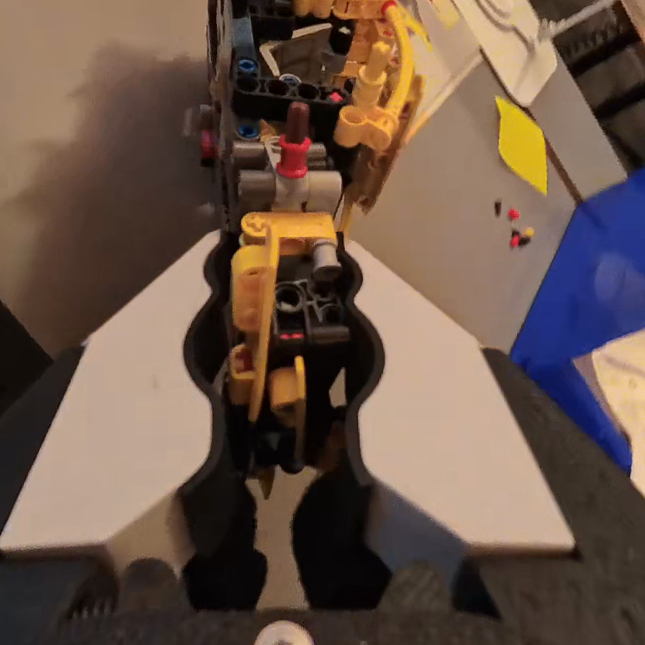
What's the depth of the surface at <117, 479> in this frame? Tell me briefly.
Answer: 7.1 centimeters.
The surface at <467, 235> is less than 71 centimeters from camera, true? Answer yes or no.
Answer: Yes
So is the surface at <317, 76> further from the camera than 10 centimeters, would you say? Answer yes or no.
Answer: Yes
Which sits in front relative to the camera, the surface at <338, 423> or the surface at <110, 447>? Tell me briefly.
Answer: The surface at <110, 447> sits closer.
